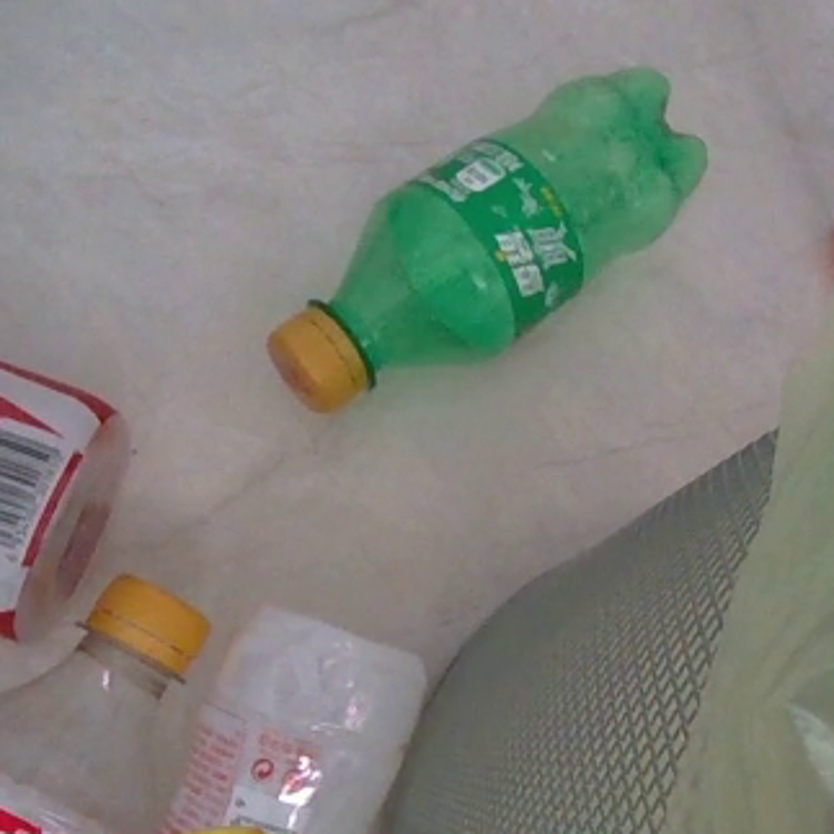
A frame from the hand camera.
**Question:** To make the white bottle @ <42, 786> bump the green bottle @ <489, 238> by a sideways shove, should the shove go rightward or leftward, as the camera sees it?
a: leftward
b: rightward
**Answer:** b

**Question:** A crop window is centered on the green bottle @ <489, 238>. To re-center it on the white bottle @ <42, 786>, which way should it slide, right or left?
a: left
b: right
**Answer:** a

